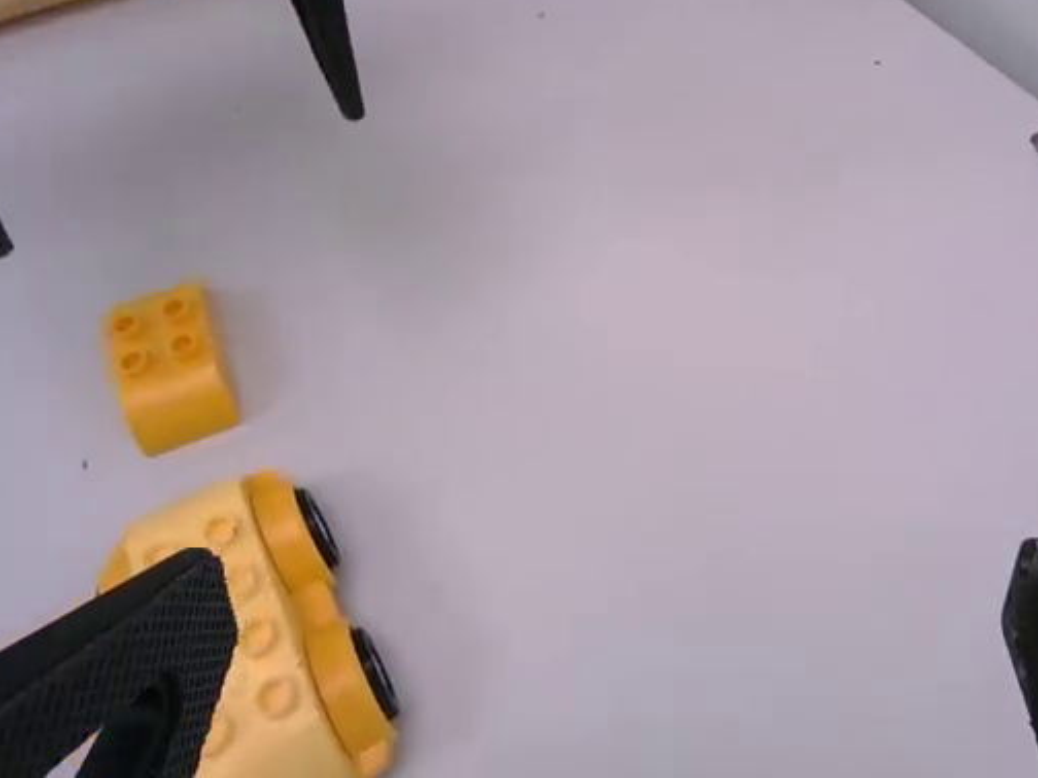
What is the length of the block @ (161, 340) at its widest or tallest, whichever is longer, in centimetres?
~5.4 centimeters
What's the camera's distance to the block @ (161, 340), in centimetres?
~27.4 centimeters
